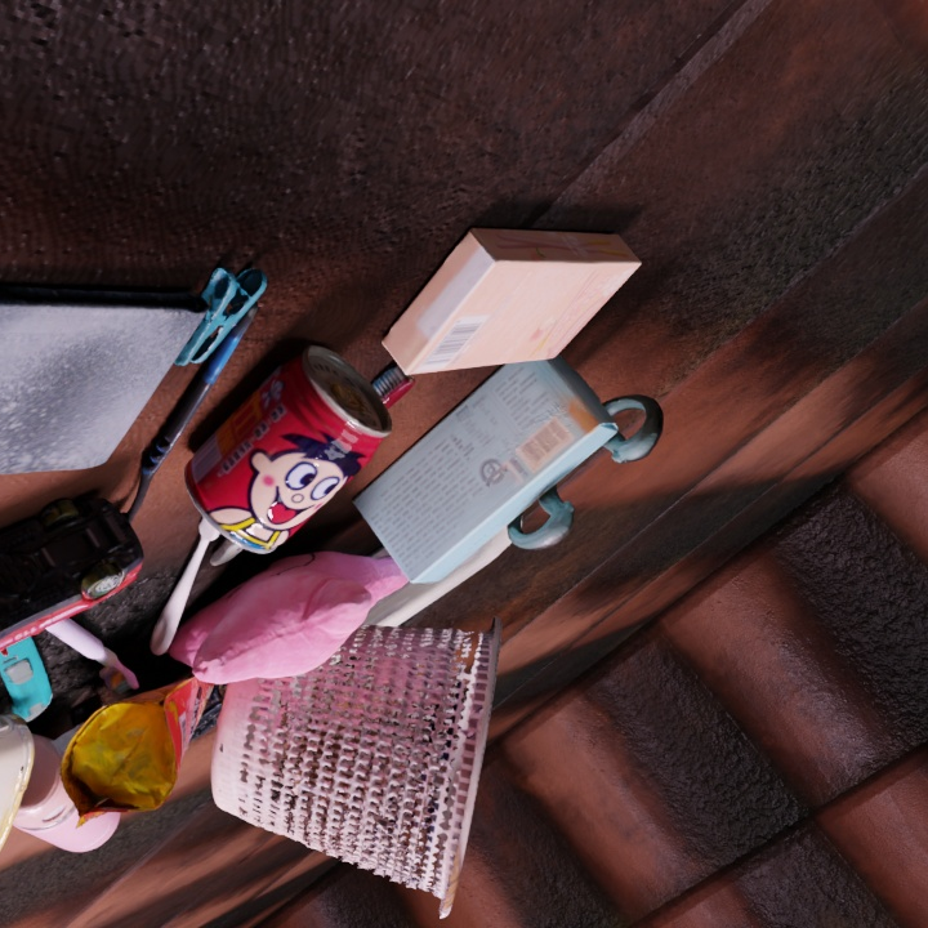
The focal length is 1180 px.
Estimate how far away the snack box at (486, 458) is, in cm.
80.7
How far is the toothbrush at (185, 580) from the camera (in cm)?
76.1
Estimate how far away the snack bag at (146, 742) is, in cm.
85.6
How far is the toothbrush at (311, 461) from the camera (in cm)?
71.5
